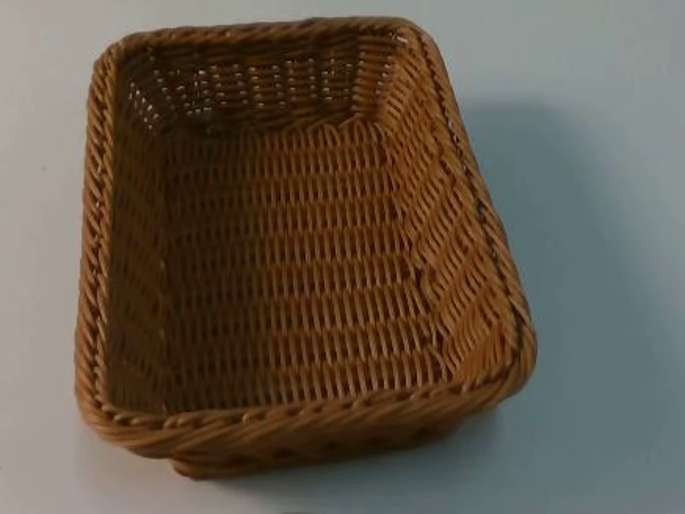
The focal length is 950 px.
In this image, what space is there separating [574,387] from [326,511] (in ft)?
0.451

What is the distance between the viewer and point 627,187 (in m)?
0.565

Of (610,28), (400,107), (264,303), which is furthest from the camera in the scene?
(610,28)

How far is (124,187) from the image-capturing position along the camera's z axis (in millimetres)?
497

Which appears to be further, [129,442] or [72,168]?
[72,168]

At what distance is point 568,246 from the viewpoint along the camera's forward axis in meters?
0.531

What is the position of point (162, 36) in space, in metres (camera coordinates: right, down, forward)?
(-0.104, -0.127, 0.568)

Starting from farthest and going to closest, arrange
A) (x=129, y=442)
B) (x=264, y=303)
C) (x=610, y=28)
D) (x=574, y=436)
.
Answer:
(x=610, y=28)
(x=264, y=303)
(x=574, y=436)
(x=129, y=442)

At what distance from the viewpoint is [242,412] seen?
38.0 cm

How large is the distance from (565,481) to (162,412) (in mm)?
188

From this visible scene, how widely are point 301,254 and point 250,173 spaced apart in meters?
0.076

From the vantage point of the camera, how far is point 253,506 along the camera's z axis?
420 mm

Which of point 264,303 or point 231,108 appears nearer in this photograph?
point 264,303

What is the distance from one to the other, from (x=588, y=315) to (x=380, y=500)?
155 millimetres

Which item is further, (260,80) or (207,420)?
(260,80)

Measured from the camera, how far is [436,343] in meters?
0.475

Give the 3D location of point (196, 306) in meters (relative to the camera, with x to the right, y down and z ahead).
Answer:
(-0.076, 0.026, 0.498)

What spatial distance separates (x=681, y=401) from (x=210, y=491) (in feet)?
0.744

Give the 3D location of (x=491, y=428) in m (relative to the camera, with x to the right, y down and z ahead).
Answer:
(0.071, 0.081, 0.447)

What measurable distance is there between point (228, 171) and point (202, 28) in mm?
83

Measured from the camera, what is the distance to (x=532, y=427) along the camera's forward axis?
1.465ft

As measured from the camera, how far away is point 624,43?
668 millimetres

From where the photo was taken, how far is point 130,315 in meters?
0.447
